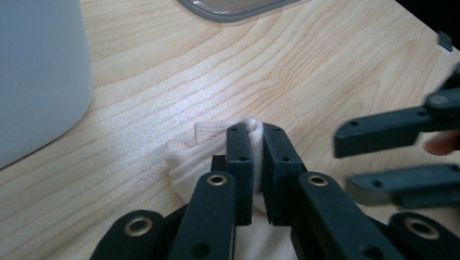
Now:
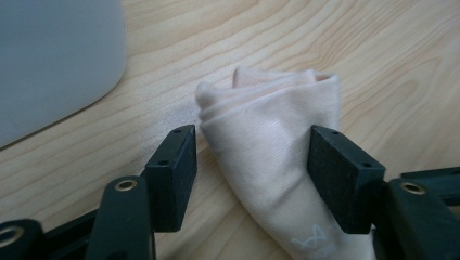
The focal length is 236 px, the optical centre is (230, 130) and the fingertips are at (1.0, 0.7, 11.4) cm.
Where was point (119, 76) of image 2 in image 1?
[85, 110]
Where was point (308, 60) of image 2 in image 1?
[269, 86]
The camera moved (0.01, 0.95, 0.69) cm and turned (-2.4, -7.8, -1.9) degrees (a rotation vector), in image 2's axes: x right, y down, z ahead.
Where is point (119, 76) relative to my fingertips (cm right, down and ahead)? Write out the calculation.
Match in image 1: (85, 110)
Lens distortion: small
With the camera's turn undone = (85, 110) rotated by (2.4, 7.8, 1.9) degrees = (126, 98)
Shift in y = 98 - 76 = 22 px
Pixels from centre = 98 - 130 = -32 px
Depth = (focal length * move down - pixels from centre * move ahead) / shift = (236 * 0.95 - (-32) * 0.69) / 22 = (224.2 - (-22.08)) / 22 = 246.28 / 22 = 11.2 cm
Right of the camera = (x - centre x) * depth / focal length = (119 - 230) * 11.2 / 236 = -5.3 cm
Down from the camera = (y - centre y) * depth / focal length = (76 - 130) * 11.2 / 236 = -2.6 cm
Offset = (right, down, depth) - fingertips = (-5.3, -2.6, 11.2) - (1.0, 0.7, 11.4) = (-6.3, -3.3, -0.2) cm
If I closed now, would that point be between the fingertips? no
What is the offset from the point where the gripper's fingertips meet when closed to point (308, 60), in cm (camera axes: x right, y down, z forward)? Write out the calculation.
Match in image 1: (269, 86)
Lens distortion: small, but the shift is too small to rely on once the turn is undone
Estimated depth ≈ 16.1 cm
Right of the camera = (x - centre x) * depth / focal length = (308 - 230) * 16.1 / 236 = 5.3 cm
Down from the camera = (y - centre y) * depth / focal length = (60 - 130) * 16.1 / 236 = -4.8 cm
Offset = (right, down, depth) - fingertips = (5.3, -4.8, 16.1) - (1.0, 0.7, 11.4) = (4.3, -5.5, 4.7) cm
If I closed now, would that point be between the fingertips? no
